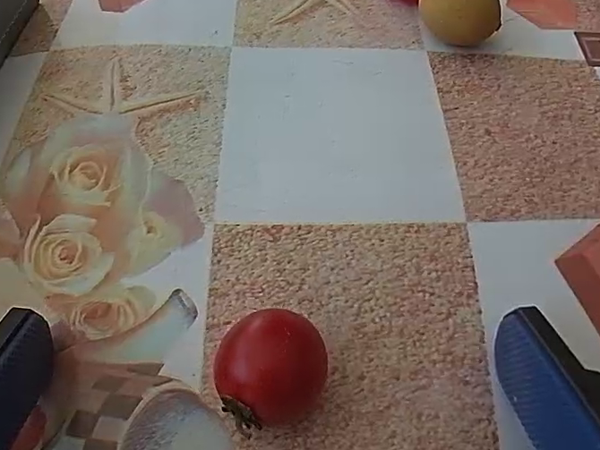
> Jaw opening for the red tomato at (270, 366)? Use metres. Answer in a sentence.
Width-wise, the red tomato at (270, 366) comes in at 0.02 m.
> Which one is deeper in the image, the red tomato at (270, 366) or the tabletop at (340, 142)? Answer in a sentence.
Comparing the red tomato at (270, 366) and the tabletop at (340, 142), the more distant object is the tabletop.
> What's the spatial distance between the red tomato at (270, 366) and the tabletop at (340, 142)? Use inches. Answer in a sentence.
The straight-line distance between the red tomato at (270, 366) and the tabletop at (340, 142) is 3 in.
